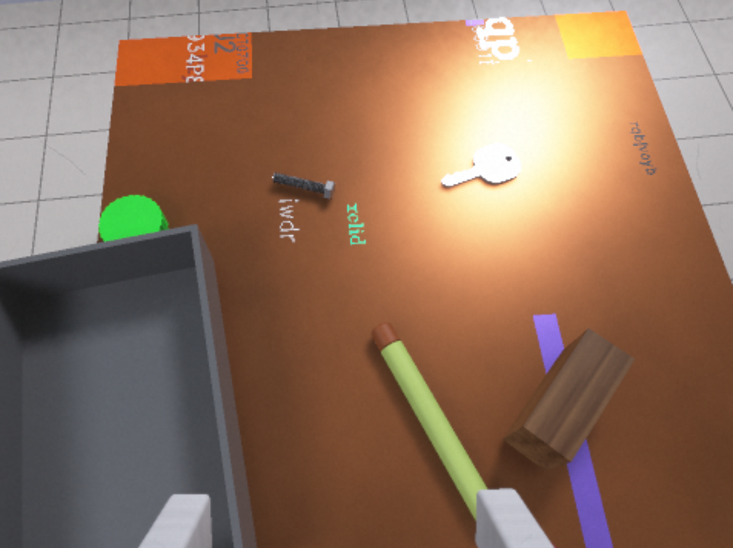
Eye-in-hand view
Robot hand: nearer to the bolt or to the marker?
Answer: the marker
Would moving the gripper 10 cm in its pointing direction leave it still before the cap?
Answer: yep
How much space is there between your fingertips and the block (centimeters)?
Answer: 14.4 cm
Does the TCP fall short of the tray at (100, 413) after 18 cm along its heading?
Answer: nope
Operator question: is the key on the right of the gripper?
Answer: yep
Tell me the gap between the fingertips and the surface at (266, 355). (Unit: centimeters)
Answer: 15.5 cm
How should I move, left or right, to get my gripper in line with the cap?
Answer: left
